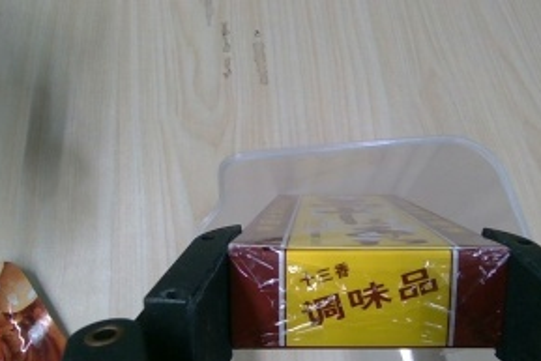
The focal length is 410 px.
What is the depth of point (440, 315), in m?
0.084
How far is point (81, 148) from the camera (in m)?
0.256
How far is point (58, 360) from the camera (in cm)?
20.7
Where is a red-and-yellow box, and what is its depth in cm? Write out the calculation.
Position in the image: (362, 274)
Edges: (233, 272), (504, 272)
Span in the image = 504 - 233 = 271 px
Real span ~ 5.5 cm
Depth = focal length * real span / span in the image = 410 * 5.5 / 271 = 8.3 cm
